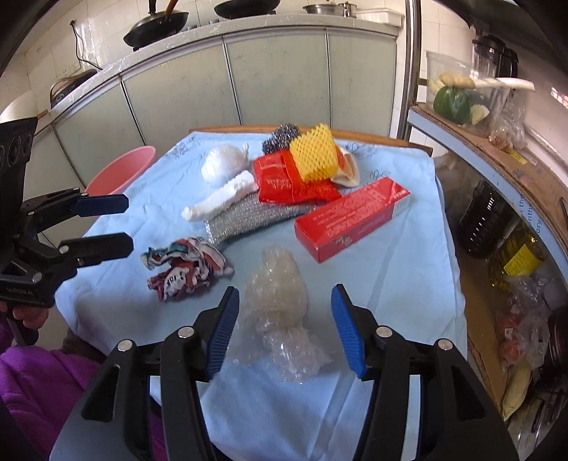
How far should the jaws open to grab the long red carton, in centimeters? 4.6 cm wide.
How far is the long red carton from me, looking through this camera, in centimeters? Depth: 19.5 cm.
